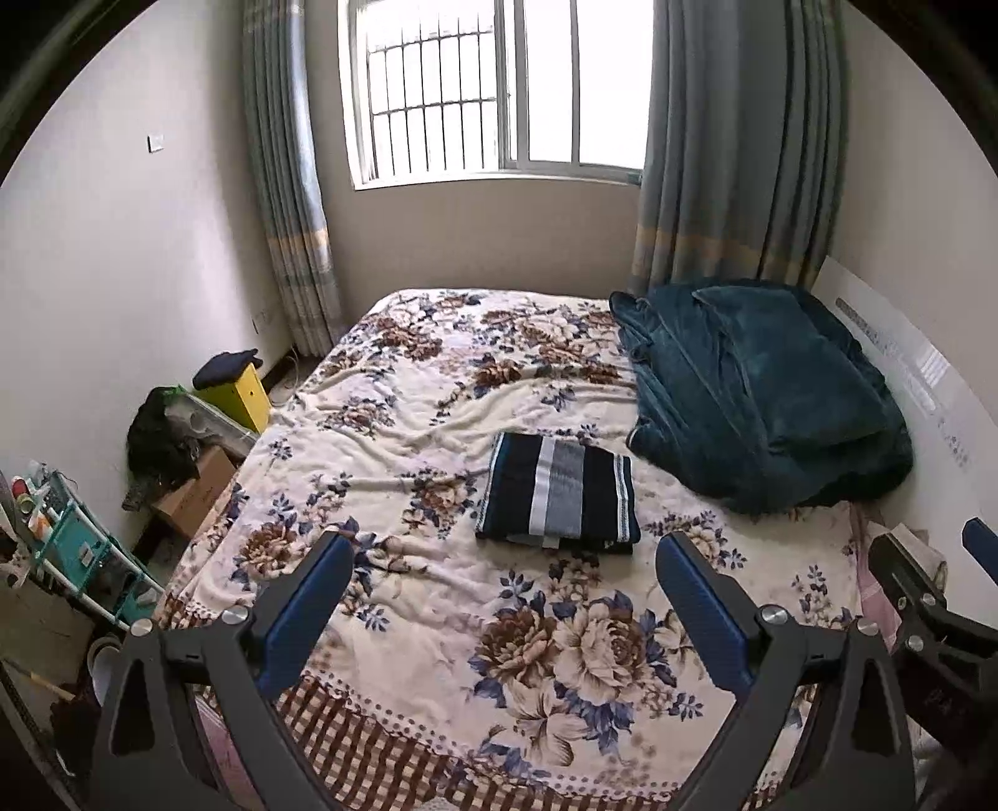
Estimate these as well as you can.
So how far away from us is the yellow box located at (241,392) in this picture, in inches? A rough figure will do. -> 55 inches
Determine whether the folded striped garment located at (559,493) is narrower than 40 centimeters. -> Yes
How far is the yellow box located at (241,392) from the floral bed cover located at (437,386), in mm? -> 1009 millimeters
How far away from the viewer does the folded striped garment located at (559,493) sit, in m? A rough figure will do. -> 0.71 meters
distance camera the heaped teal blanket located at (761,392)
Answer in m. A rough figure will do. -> 0.76 meters
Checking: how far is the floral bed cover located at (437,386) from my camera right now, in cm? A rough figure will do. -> 107 centimeters
